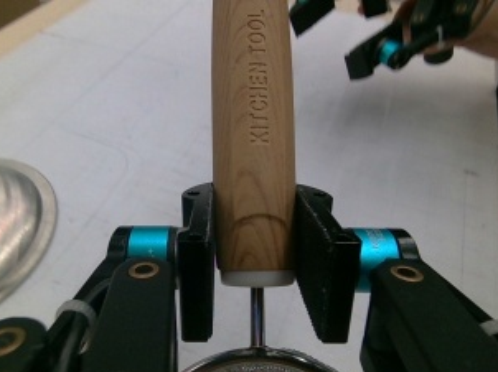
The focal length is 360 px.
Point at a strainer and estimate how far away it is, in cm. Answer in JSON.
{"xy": [259, 369], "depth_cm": 8.8}
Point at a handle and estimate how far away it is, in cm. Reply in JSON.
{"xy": [251, 53], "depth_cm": 10.2}
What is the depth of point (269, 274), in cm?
9.6
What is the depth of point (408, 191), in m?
0.276
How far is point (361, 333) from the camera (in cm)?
21.0
